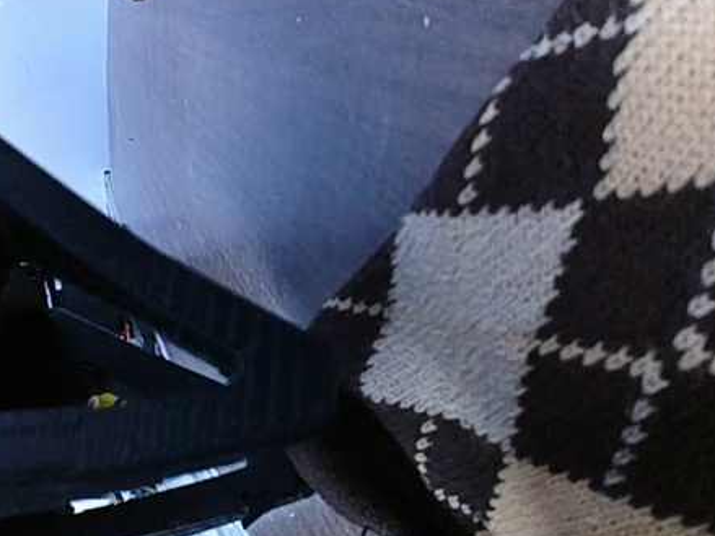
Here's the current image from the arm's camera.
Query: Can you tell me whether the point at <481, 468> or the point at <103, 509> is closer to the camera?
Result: the point at <481, 468>
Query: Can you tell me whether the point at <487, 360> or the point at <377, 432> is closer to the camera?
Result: the point at <487, 360>
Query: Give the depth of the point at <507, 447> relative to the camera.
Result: 6.8 cm
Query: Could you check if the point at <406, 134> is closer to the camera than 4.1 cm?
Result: nope
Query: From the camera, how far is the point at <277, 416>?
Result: 7.9 cm
